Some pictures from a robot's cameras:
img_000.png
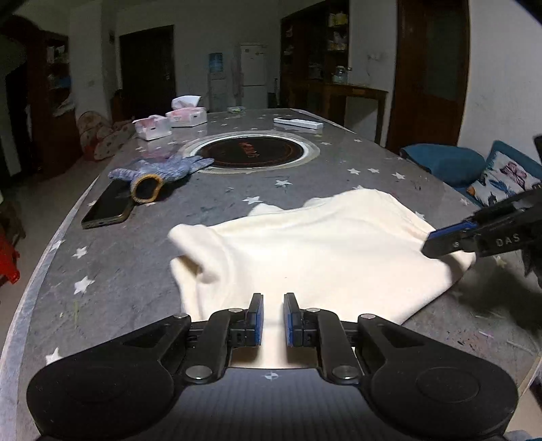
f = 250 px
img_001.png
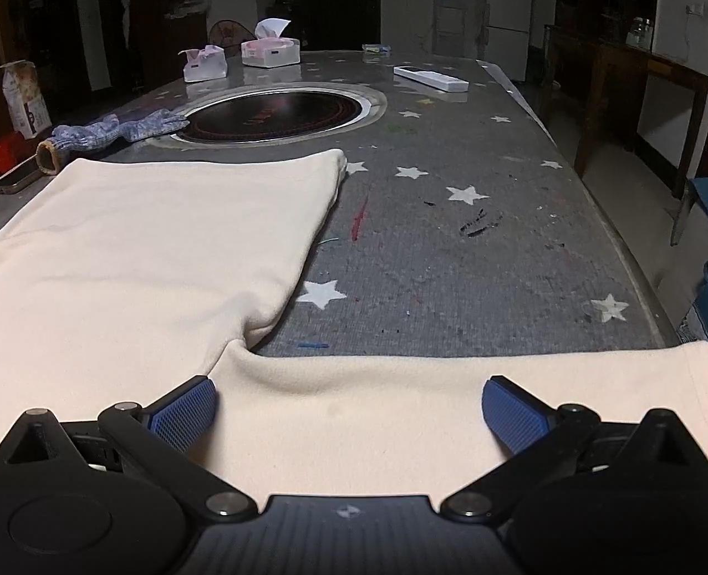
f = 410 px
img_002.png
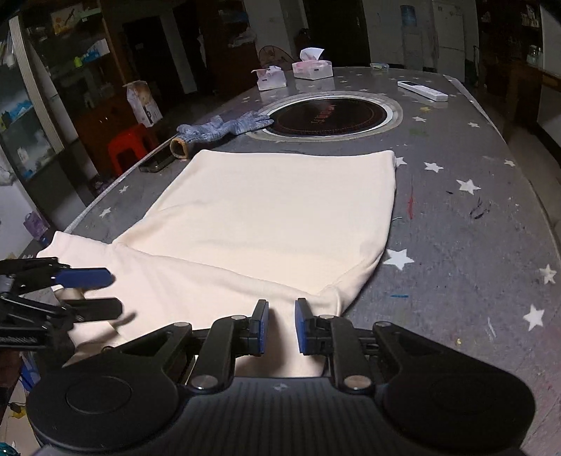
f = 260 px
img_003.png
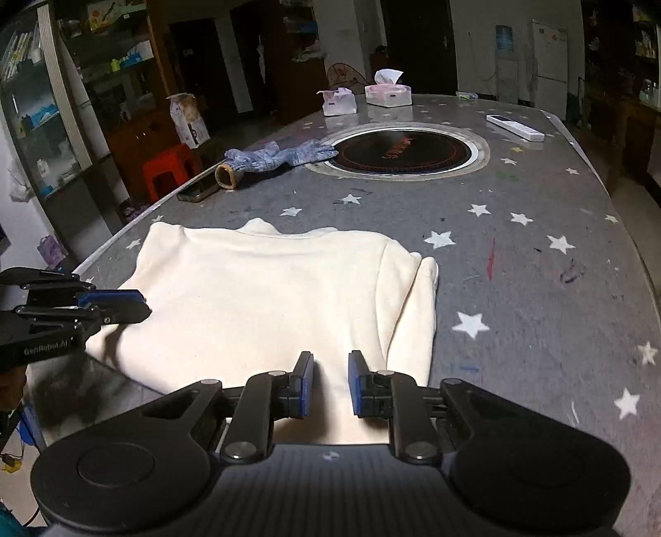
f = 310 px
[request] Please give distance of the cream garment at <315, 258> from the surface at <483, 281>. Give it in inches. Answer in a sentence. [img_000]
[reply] Measured in 3D, the distance from the cream garment at <315, 258> to the surface at <483, 281> is 7.9 in.
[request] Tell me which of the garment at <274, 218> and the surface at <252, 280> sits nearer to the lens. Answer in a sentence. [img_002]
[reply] Between the garment at <274, 218> and the surface at <252, 280>, the lens is nearest to the surface at <252, 280>.
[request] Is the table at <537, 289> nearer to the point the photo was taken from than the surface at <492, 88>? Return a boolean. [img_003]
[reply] true
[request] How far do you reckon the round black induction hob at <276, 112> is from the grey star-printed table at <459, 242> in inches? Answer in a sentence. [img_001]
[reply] Measured in 3D, the distance from the round black induction hob at <276, 112> to the grey star-printed table at <459, 242> is 13.9 in.
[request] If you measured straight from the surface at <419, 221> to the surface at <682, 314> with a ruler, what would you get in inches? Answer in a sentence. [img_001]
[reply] In the real scene, the surface at <419, 221> and the surface at <682, 314> are separated by 38.9 in, point to point.
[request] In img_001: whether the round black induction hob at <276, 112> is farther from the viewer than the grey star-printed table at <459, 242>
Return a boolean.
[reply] true
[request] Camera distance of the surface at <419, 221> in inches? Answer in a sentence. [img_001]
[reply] The picture puts the surface at <419, 221> at a depth of 10.2 in.
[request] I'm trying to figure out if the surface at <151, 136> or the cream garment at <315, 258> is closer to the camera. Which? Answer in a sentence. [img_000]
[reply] For the surface at <151, 136> versus the cream garment at <315, 258>, closer to the camera is the cream garment at <315, 258>.
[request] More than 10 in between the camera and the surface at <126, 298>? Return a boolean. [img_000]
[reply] false
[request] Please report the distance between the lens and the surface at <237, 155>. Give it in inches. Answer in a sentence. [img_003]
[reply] The camera sees the surface at <237, 155> at a depth of 17.4 in.
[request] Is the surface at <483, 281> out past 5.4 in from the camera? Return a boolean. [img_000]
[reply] true
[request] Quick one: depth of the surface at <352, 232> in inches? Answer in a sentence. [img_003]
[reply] The surface at <352, 232> lies at roughly 9.6 in from the camera.
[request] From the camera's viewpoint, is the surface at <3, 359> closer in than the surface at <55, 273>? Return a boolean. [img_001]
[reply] true
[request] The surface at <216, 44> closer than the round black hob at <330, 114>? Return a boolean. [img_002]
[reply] false
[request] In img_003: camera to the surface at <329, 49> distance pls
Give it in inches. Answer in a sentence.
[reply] The distance from the camera to the surface at <329, 49> is 130.8 in.
